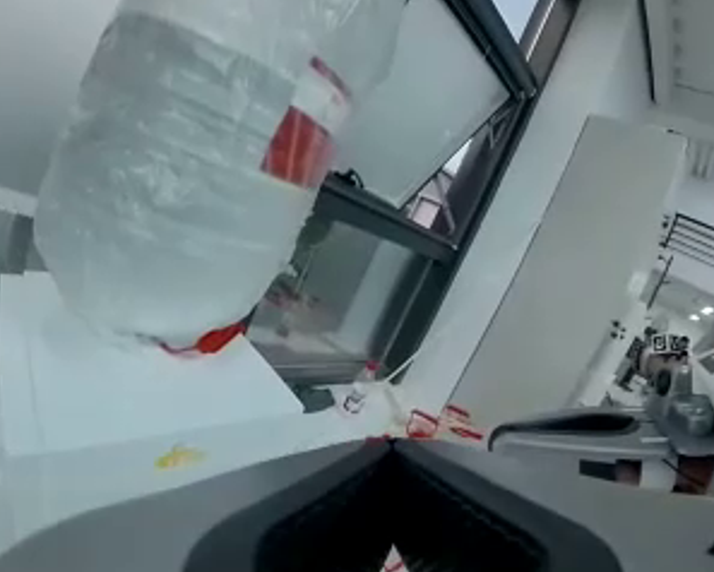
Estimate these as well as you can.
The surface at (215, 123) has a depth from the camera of 0.236 meters.
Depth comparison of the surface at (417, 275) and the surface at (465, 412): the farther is the surface at (417, 275).
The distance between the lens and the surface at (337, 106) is 0.307 meters.
